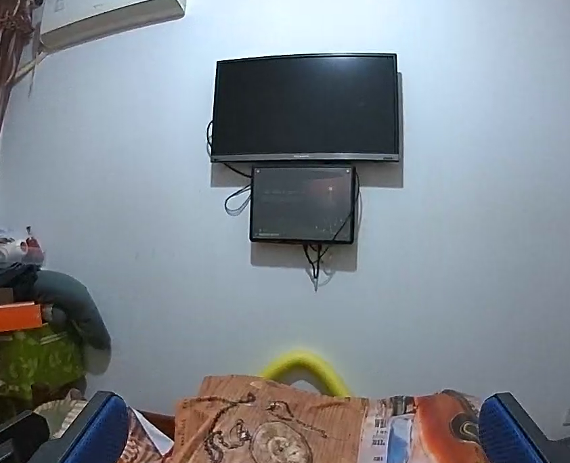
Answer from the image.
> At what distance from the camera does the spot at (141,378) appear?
Looks like 1.76 metres.
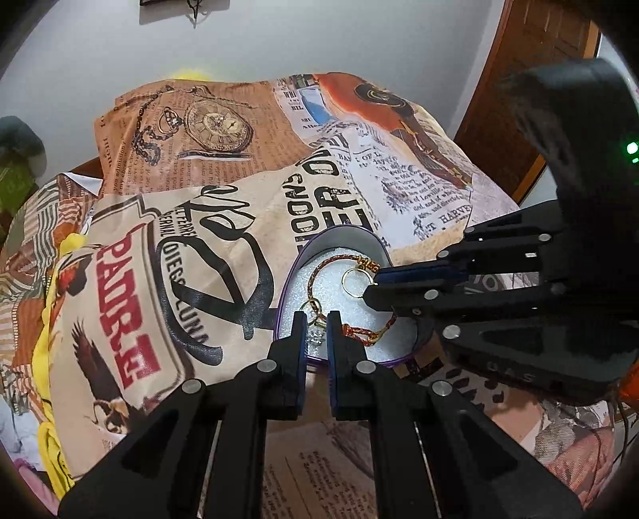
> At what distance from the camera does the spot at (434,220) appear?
Looks like 0.23 metres.
